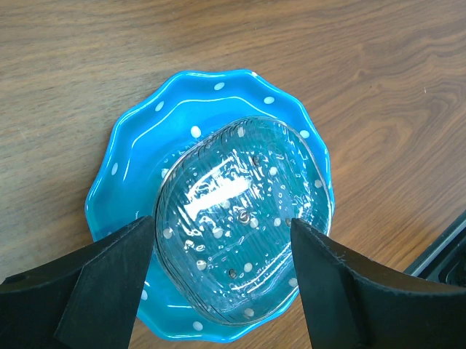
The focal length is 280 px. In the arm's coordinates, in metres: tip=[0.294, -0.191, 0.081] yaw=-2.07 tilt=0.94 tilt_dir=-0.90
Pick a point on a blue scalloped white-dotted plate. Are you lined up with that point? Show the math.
Blue scalloped white-dotted plate: at (138, 174)
Spot straight below the gripper: (205, 218)
Gap right in the image ≈ -0.032 m
Gap up in the image ≈ 0.026 m
Image right, in the arm's axes = (cos(yaw), sin(yaw)) = (cos(-2.07), sin(-2.07)) = (-0.479, -0.878)
Image up, in the arm's axes = (-sin(yaw), cos(yaw)) = (0.878, -0.479)
Move = gap right × image right + gap up × image up = -0.032 × (-0.479, -0.878) + 0.026 × (0.878, -0.479) = (0.038, 0.016) m
New position = tip + move = (0.294, -0.191) + (0.038, 0.016) = (0.332, -0.175) m
Distance to move = √(0.038² + 0.016²) = 0.041 m
Lined up (within 0.02 m)? 0.041 ≥ 0.02, so no
